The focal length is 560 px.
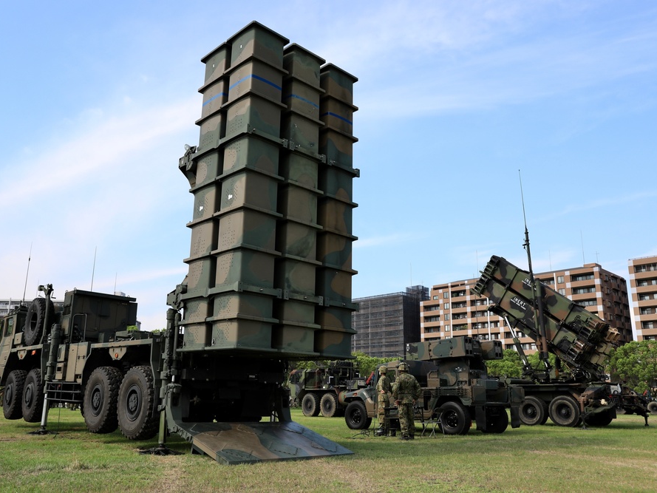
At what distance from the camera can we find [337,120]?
10257 millimetres

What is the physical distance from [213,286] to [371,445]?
4.37 metres

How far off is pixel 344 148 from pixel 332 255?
83.2 inches

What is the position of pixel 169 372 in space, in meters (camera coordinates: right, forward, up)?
(-2.50, 8.72, -1.98)

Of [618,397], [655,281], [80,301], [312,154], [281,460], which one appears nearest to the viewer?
[281,460]

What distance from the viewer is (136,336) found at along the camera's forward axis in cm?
1055

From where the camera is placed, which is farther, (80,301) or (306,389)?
(306,389)

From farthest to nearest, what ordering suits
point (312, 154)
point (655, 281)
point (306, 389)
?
point (655, 281) > point (306, 389) > point (312, 154)

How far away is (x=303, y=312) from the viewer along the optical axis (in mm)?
8899

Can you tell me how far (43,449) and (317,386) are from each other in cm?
1698

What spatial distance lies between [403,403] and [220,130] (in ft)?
22.9

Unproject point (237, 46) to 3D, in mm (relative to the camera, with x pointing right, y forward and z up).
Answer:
(-1539, 9402, 3387)

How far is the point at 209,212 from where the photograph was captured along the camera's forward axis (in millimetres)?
9079

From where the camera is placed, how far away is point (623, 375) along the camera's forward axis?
2059 inches

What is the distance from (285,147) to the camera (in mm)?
9149

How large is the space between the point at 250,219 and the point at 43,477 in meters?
4.23

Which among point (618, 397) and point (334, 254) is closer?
point (334, 254)

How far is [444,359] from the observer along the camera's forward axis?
17.8 meters

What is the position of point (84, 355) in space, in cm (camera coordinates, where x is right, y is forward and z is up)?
(-490, 1109, -220)

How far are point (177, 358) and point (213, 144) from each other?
3563 millimetres

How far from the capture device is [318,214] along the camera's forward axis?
979 cm

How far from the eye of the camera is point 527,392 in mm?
19427
